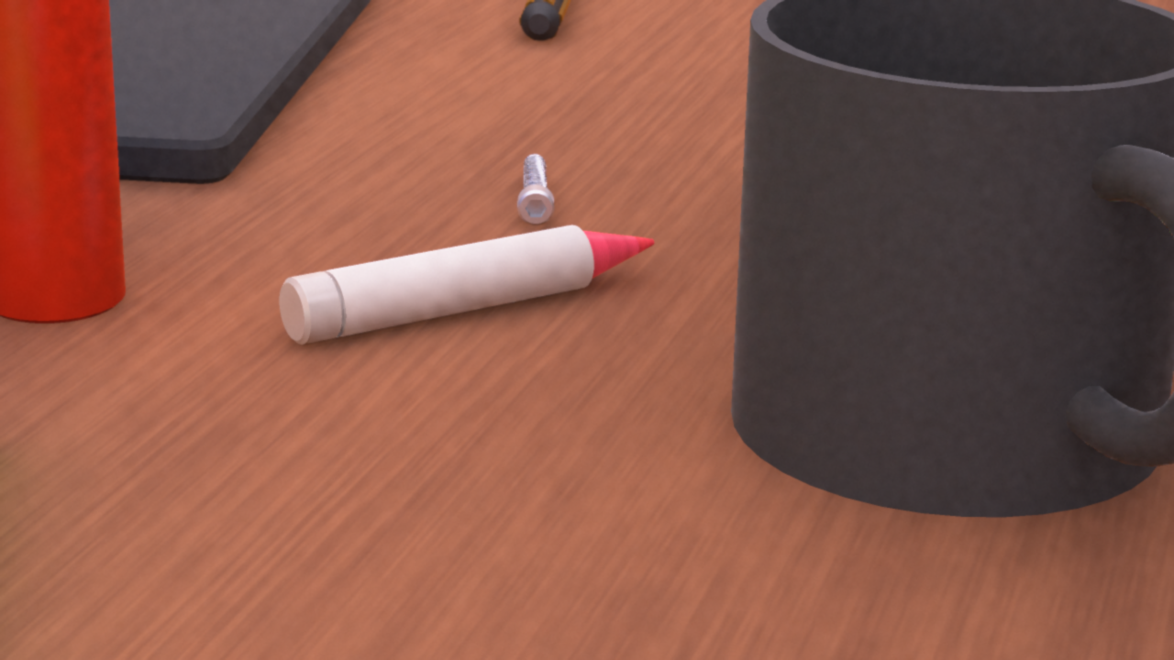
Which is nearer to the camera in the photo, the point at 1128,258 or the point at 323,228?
the point at 1128,258

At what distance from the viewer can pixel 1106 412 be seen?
41.7 cm

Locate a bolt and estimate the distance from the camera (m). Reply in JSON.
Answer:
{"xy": [535, 192], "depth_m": 0.574}

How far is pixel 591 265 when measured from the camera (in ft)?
1.735

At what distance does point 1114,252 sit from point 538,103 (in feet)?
0.952

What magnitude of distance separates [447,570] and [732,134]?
0.275 m

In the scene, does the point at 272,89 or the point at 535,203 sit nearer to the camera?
the point at 535,203

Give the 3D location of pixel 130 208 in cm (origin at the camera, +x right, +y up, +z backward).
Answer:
(-11.6, 3.1, -58.3)

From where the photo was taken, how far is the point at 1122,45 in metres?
0.465

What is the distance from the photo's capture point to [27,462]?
17.44 inches

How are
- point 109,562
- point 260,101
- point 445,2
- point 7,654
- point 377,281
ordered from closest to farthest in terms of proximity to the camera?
point 7,654, point 109,562, point 377,281, point 260,101, point 445,2

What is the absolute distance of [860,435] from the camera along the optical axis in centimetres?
43.0

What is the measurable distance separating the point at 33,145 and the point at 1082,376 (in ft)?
0.744

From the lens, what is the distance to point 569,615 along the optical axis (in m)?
0.391

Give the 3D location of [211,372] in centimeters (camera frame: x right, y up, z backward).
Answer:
(-8.0, -0.9, -48.6)

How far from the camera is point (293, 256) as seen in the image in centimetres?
55.3

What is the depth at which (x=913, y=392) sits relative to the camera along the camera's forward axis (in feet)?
1.387

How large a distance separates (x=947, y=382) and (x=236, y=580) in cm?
13.3
